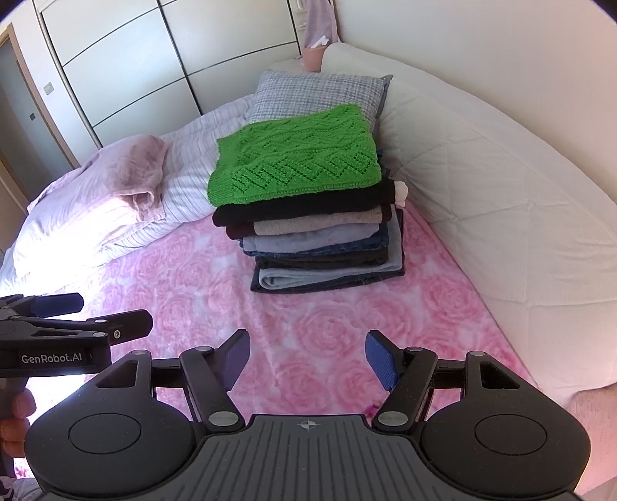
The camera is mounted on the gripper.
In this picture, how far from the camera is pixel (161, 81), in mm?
1585 mm
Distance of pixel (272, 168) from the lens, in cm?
44.1 cm
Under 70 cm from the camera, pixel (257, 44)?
Nope
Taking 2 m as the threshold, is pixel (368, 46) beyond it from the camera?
Nope
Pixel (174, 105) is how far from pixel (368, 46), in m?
1.532 m
